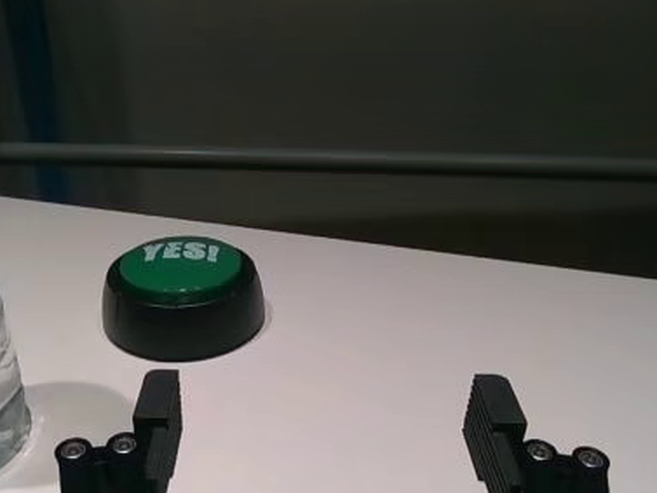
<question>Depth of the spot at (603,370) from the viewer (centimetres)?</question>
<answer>35.9 cm.</answer>
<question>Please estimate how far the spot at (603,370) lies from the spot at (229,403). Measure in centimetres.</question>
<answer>19.2 cm.</answer>
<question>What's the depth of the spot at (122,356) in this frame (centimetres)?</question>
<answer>35.8 cm.</answer>
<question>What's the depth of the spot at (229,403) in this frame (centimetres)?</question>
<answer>32.4 cm.</answer>
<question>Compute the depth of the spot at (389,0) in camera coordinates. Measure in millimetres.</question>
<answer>720 mm.</answer>
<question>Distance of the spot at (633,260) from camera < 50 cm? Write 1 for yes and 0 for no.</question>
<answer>0</answer>
